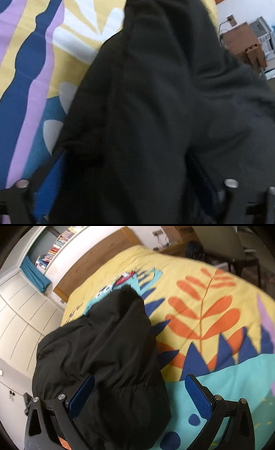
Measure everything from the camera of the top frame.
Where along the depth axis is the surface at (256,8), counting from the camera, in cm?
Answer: 128.8 centimetres
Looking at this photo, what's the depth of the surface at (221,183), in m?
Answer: 0.071 metres
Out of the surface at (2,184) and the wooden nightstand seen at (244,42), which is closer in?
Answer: the surface at (2,184)
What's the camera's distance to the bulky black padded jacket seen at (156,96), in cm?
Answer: 7.8 centimetres
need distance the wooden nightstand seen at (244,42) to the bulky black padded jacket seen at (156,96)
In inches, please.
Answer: 77.8 inches
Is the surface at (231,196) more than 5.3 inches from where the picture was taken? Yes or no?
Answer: no
